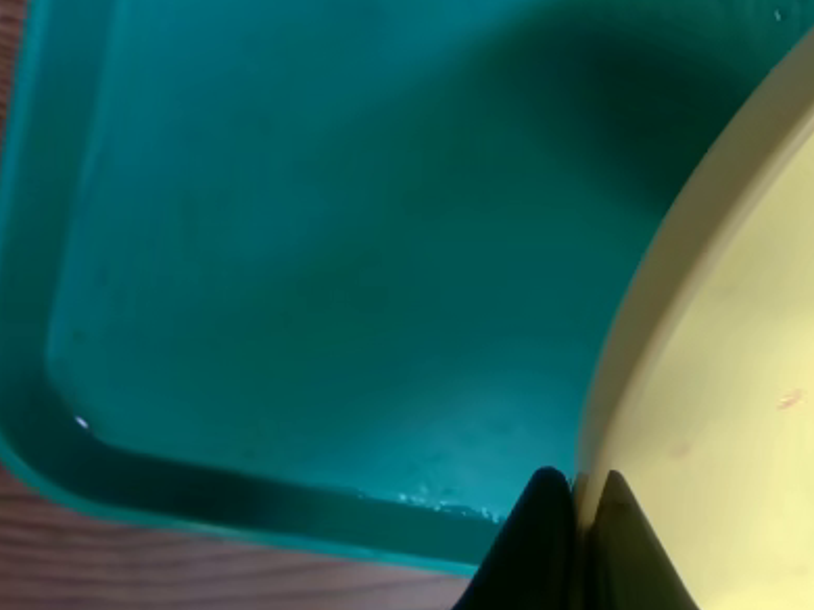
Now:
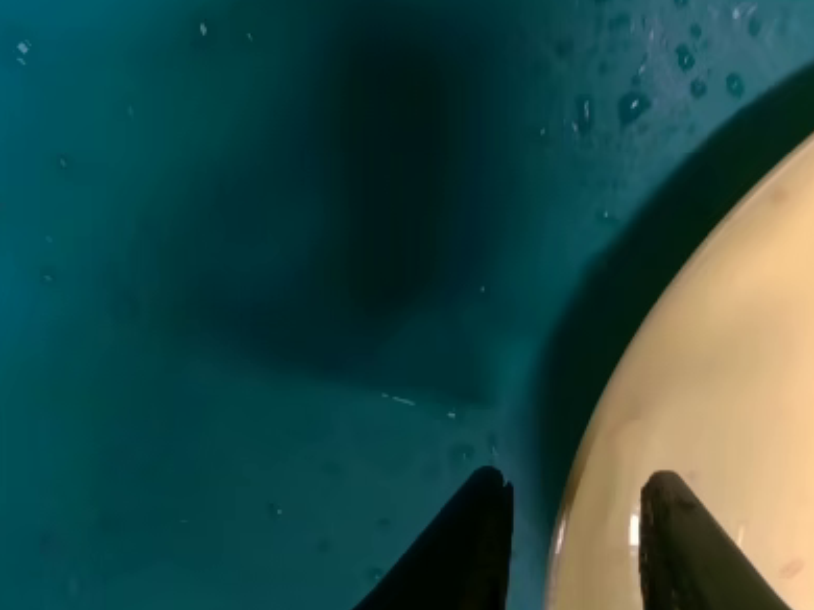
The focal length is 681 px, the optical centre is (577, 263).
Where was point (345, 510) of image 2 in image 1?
[464, 153]
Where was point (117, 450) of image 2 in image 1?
[357, 96]
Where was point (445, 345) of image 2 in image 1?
[531, 73]
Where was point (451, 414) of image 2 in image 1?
[527, 111]
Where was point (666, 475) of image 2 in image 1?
on the gripper
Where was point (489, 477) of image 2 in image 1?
on the gripper
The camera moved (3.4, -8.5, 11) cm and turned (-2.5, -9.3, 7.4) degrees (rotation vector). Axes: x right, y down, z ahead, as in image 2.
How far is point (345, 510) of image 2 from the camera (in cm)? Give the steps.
In image 1: (464, 153)
Lens distortion: small
Without the rotation = (464, 153) rotated by (2.5, 9.3, -7.4) degrees = (560, 133)
Disparity in y = 133 - 510 = -377 px
Pixels from centre = 133 - 263 = -130 px
Depth = (focal length · move down - pixels from centre · move ahead) / disparity = (681 · (-8.5) - (-130) · 11) / (-377) = (-5788.5 - (-1430)) / (-377) = -4358.5 / (-377) = 11.6 cm
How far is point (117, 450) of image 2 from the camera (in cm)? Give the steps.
In image 1: (357, 96)
Lens distortion: small
Without the rotation = (357, 96) rotated by (2.5, 9.3, -7.4) degrees = (451, 94)
Disparity in y = 94 - 450 = -356 px
Pixels from centre = 94 - 263 = -169 px
Depth = (focal length · move down - pixels from centre · move ahead) / disparity = (681 · (-8.5) - (-169) · 11) / (-356) = (-5788.5 - (-1859)) / (-356) = -3929.5 / (-356) = 11.0 cm
